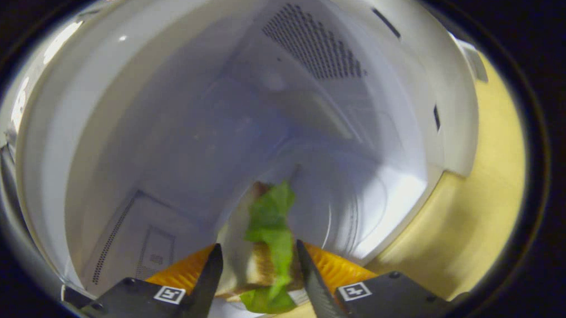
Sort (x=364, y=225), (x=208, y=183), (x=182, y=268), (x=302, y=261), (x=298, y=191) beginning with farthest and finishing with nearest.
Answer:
(x=208, y=183) → (x=298, y=191) → (x=364, y=225) → (x=302, y=261) → (x=182, y=268)

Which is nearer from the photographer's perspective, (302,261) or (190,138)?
(302,261)

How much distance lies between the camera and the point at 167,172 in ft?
0.727

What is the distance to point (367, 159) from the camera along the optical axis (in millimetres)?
177

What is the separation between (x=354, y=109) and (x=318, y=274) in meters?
0.126

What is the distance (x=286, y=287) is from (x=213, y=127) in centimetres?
23.4

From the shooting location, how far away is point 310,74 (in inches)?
4.48

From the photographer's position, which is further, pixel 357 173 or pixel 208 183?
pixel 208 183

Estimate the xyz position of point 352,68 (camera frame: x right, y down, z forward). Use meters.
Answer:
(0.039, -0.056, 0.079)

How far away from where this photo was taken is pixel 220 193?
0.256 meters

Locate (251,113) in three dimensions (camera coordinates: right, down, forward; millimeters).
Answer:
(-44, -76, 251)

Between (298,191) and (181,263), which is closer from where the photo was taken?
(181,263)

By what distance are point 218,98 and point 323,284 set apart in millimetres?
260

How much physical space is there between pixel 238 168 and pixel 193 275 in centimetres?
20.1

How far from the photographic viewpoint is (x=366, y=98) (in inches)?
3.77

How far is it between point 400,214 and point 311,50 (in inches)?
5.85

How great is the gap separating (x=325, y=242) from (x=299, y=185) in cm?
8.4

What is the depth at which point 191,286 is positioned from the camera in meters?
0.059

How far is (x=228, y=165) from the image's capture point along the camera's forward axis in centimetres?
25.6

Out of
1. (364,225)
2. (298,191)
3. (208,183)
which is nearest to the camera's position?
(364,225)

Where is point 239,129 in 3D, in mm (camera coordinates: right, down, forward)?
(-63, -50, 252)

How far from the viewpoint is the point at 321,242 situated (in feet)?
0.477

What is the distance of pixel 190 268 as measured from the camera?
77mm
